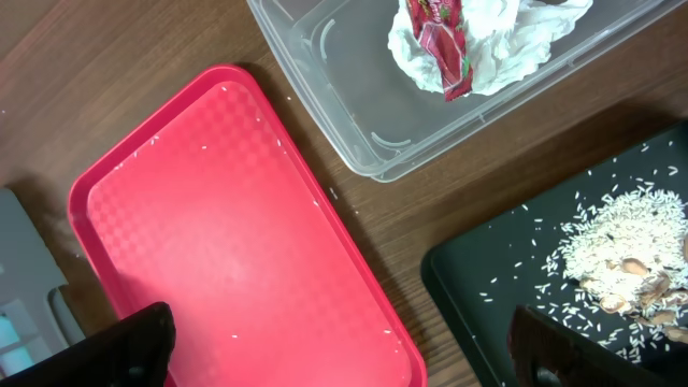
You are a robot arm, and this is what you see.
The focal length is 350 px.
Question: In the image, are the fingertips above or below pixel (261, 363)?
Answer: Above.

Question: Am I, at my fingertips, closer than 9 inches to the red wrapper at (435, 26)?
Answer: Nope.

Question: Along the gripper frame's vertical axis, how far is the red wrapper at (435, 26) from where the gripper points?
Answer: Up 3.0 inches.

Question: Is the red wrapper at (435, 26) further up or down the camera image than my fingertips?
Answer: Up.

